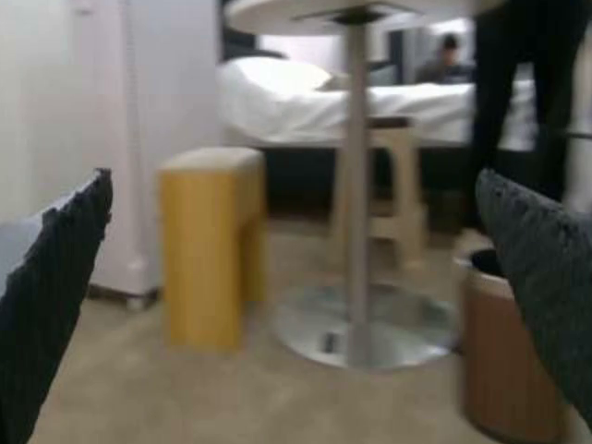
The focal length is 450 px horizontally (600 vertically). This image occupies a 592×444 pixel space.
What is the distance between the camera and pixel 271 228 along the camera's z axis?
249.6 centimetres

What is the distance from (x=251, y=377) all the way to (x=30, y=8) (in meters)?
1.377

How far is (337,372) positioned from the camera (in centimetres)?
127.1

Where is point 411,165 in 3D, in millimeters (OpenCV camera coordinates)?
(469, -175, 1872)

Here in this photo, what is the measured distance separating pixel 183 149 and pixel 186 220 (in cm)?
44.1

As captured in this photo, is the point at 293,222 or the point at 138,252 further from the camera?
the point at 293,222

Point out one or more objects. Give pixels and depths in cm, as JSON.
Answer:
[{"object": "brown wood-grain bin", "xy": [509, 355], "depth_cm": 94.3}]

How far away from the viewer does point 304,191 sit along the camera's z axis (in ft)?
8.882

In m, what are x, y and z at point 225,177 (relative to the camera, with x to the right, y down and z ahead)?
(-0.200, -0.094, 1.252)

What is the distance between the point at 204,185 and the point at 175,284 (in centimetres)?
25.9

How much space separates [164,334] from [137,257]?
0.825ft

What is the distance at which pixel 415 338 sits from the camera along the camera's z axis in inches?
54.32

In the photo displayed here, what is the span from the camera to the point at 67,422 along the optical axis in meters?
1.036

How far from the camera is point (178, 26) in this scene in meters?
1.573

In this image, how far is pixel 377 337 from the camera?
4.536ft

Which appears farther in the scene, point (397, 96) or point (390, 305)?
point (397, 96)

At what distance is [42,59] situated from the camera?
170.6 cm

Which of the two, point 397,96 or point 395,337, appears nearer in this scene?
point 395,337
